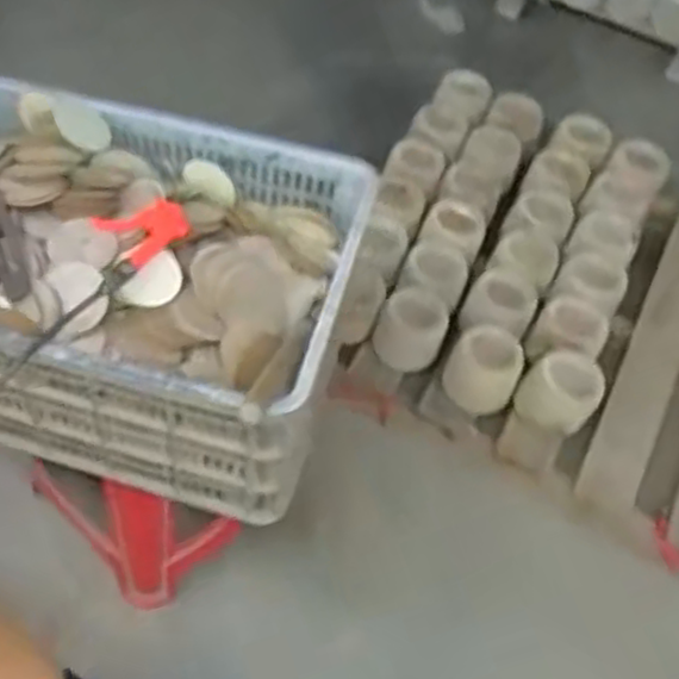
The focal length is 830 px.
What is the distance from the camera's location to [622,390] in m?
1.687

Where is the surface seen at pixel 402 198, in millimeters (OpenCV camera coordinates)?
(124, -298, 1776)

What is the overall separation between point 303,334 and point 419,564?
77.2 cm

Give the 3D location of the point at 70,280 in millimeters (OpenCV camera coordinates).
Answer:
(-322, -70, 955)

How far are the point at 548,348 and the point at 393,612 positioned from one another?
57.9cm

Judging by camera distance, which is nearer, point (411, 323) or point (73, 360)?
point (73, 360)

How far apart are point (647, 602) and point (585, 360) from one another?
0.424m

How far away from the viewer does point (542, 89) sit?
7.979 ft

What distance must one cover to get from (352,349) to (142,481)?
2.089 ft

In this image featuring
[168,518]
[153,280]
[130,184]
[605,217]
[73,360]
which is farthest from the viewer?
[605,217]

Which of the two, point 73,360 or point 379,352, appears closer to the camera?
point 73,360

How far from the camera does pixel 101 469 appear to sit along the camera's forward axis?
1093mm

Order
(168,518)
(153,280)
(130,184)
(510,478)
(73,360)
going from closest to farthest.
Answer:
1. (73,360)
2. (153,280)
3. (130,184)
4. (168,518)
5. (510,478)

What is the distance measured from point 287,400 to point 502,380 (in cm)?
79.3

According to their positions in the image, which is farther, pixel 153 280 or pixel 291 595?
pixel 291 595

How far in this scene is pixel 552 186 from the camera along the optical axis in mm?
1841

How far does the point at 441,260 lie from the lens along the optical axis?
65.40 inches

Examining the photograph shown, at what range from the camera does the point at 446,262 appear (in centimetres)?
165.7

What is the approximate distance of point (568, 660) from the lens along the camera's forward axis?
1.519 metres

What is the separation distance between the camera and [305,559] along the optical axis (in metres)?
1.647

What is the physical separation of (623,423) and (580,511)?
0.624 feet

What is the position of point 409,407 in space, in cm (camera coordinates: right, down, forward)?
(12.6, 13.2, 162.8)

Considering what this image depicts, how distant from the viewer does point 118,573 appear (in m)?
1.452
